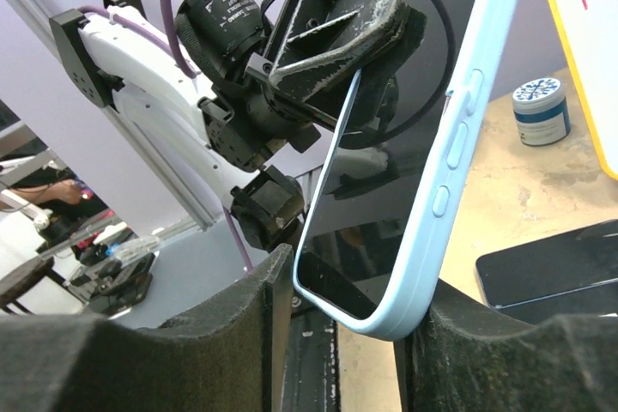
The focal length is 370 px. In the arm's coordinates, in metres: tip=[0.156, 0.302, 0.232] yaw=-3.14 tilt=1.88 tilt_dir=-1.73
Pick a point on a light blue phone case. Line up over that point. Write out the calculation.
Light blue phone case: at (399, 313)
Where the gripper would land: below the image
Offset right in the image ≈ 0.024 m
Offset up in the image ≈ -0.060 m (measured in the arm's xy plane; from this camera angle, the point appears above the landing spot)
Image right, in the arm's axes = (cos(yaw), sin(yaw)) = (cos(-3.14), sin(-3.14)) = (-1.000, -0.002)
Image up, in the arm's axes = (-sin(yaw), cos(yaw)) = (0.002, -1.000)
Move = offset right × image right + offset up × image up = 0.024 × (-1.000, -0.002) + (-0.060) × (0.002, -1.000) = (-0.024, 0.060) m
Target = tip + move = (0.156, 0.302) + (-0.024, 0.060) = (0.132, 0.362) m
Distance to move = √((-0.024)² + 0.060²) = 0.065 m
Lined up to begin with (within 0.02 m)? 0.065 ≥ 0.02, so no
